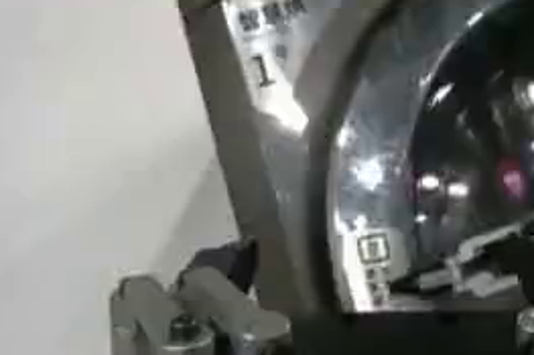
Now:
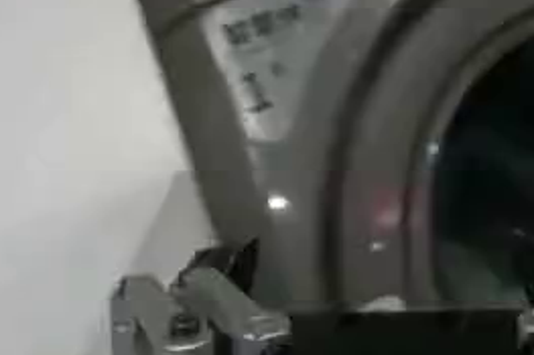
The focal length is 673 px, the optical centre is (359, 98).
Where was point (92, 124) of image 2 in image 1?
[161, 77]
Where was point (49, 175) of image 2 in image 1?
[123, 121]
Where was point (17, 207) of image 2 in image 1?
[96, 148]
